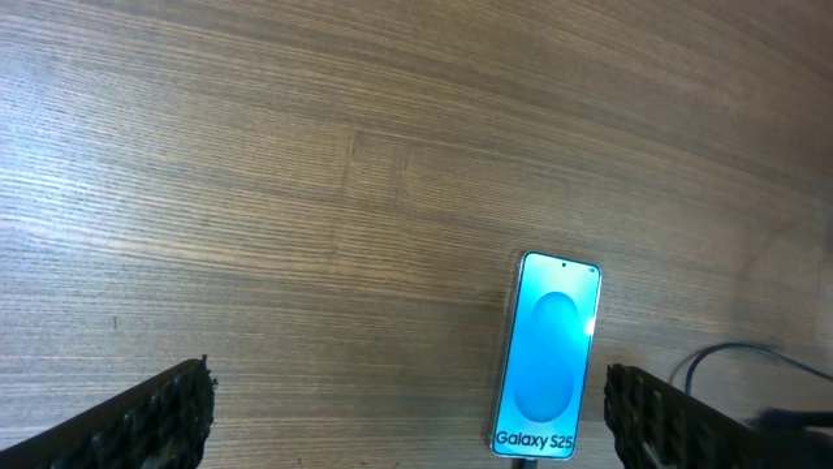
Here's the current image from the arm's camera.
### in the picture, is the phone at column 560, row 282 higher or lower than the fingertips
higher

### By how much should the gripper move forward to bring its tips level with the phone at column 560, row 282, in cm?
19.4 cm

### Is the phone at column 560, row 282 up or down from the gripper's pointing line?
down

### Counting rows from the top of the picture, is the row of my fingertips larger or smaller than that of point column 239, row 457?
smaller

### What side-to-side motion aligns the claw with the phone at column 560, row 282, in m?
0.106 m to the right

